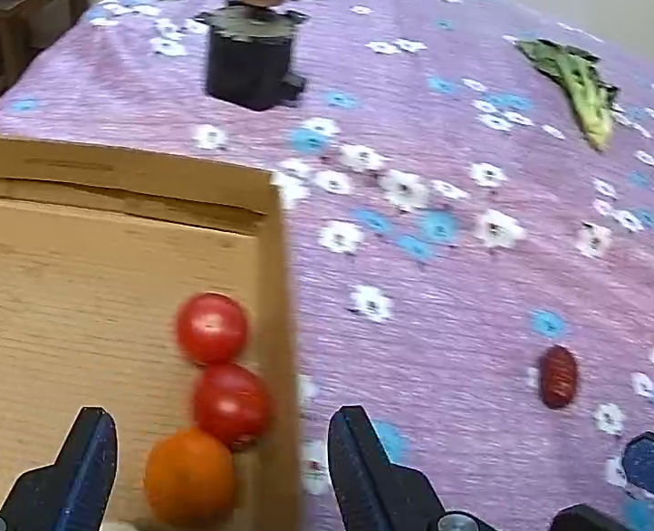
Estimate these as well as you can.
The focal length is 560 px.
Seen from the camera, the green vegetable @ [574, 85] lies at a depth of 48.0cm.
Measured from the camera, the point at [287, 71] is 35.1cm away.
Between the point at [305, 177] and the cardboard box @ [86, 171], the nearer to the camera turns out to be the cardboard box @ [86, 171].
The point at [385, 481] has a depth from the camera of 9.2cm.
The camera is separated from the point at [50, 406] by 18.7cm.
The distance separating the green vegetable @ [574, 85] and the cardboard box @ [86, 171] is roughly 44.5cm.
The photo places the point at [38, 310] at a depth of 21.2cm.
